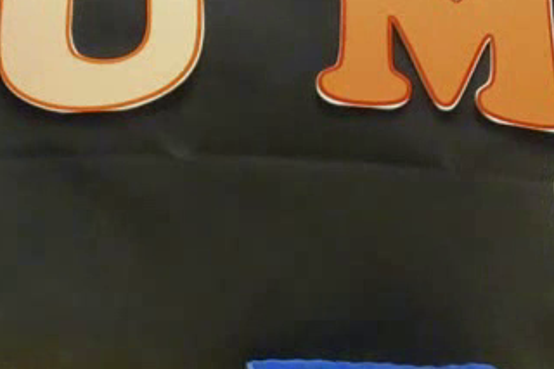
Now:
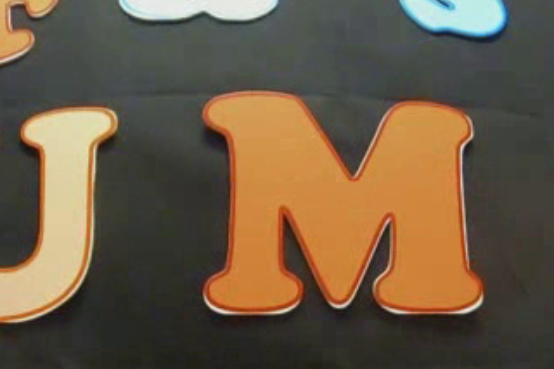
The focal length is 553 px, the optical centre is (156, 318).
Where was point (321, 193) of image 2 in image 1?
[426, 8]
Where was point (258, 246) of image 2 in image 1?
[369, 47]
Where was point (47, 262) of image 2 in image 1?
[155, 52]
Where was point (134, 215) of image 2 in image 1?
[241, 16]
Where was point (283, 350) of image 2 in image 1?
[391, 146]
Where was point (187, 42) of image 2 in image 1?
out of view
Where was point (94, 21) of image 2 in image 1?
out of view
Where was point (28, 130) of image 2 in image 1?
out of view
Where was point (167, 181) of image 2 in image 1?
out of view
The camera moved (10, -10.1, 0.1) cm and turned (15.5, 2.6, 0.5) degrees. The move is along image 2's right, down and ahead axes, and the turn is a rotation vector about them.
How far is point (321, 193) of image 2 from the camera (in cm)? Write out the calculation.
Match in image 1: (426, 8)
Lens distortion: too large to triangulate
Depth: about 61.8 cm
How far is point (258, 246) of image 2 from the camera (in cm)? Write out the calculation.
Match in image 1: (369, 47)
Lens distortion: too large to triangulate
Depth: about 63.1 cm
